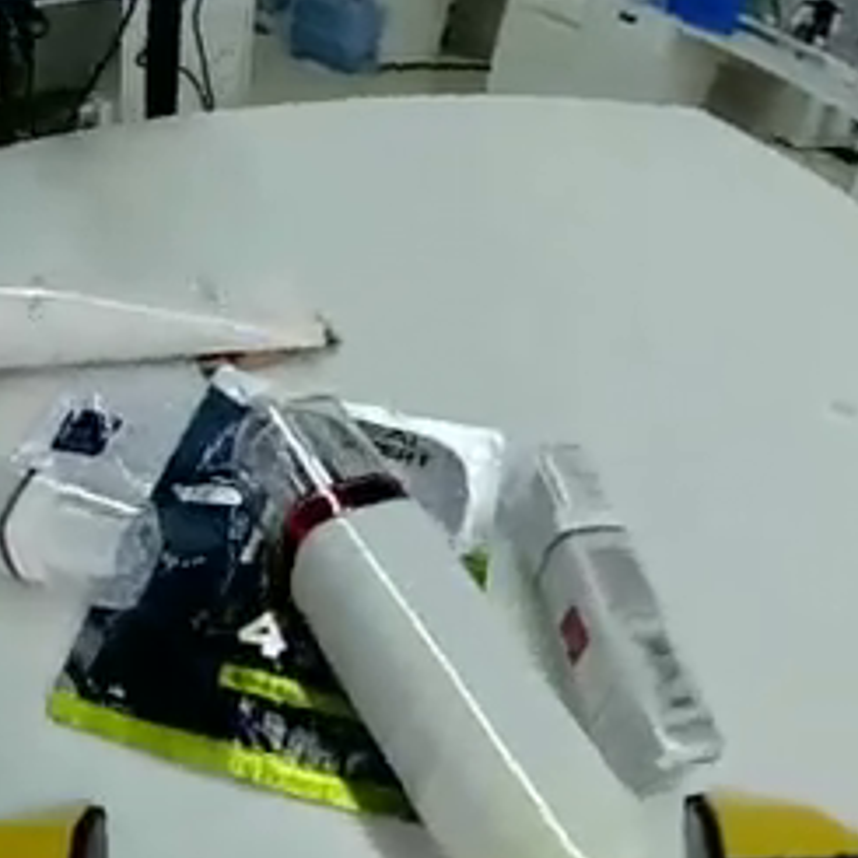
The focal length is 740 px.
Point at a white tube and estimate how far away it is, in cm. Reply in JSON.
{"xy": [516, 796], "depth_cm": 15.5}
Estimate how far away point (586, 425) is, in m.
0.312
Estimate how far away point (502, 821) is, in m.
0.154
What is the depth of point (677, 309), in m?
0.409
